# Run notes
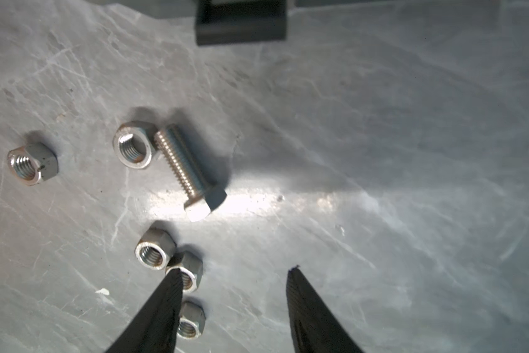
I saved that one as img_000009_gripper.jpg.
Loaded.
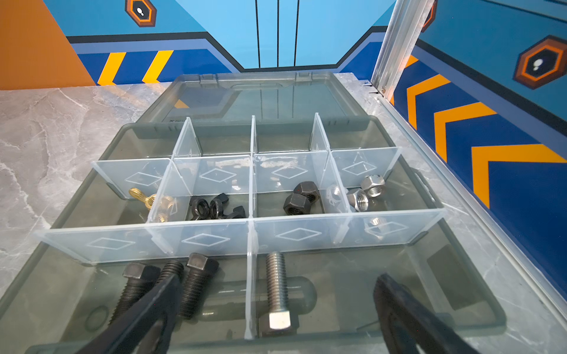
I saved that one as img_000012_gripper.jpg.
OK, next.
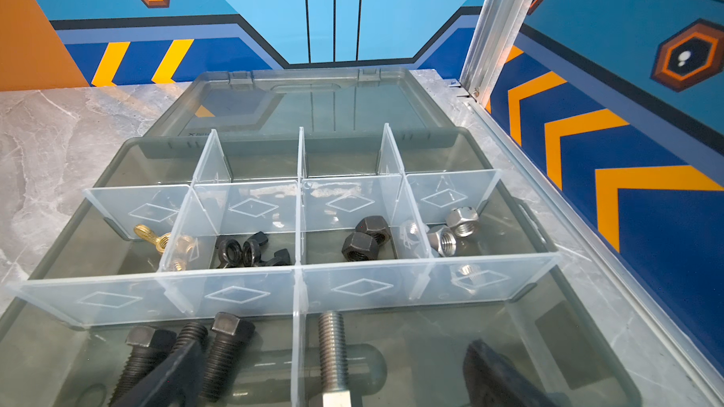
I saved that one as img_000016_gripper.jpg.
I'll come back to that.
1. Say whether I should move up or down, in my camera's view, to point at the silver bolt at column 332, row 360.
Down
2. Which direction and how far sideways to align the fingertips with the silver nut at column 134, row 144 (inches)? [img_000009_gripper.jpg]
Left by 2.4 inches
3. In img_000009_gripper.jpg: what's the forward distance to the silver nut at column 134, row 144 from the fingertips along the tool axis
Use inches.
2.2 inches
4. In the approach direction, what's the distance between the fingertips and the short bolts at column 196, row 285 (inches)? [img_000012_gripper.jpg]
1.5 inches
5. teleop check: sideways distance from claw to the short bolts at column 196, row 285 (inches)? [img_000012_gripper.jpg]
Left by 2.5 inches
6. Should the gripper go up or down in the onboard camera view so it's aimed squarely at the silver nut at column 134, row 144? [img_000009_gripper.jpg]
Up
